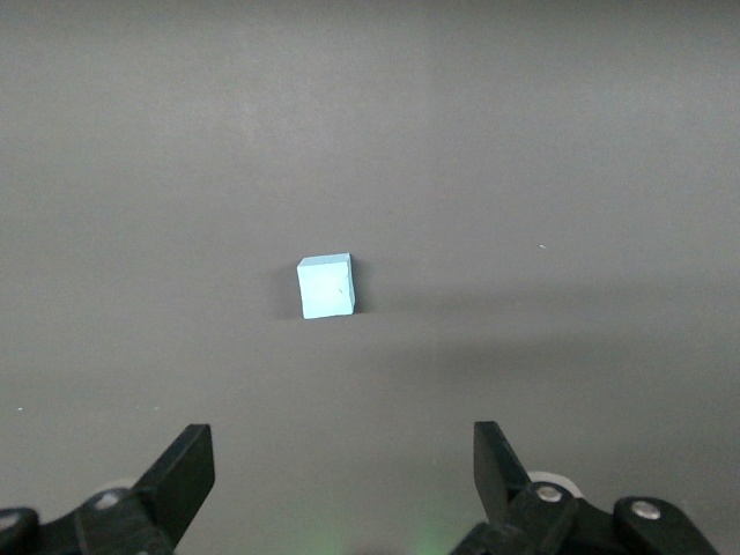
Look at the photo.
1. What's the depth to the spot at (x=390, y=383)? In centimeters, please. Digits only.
60
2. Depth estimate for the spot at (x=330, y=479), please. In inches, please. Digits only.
25
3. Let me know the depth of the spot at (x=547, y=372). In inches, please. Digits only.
23
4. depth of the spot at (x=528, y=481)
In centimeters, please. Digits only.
12
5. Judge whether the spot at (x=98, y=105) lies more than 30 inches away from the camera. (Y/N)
N
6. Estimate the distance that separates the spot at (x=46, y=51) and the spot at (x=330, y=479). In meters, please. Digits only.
0.64
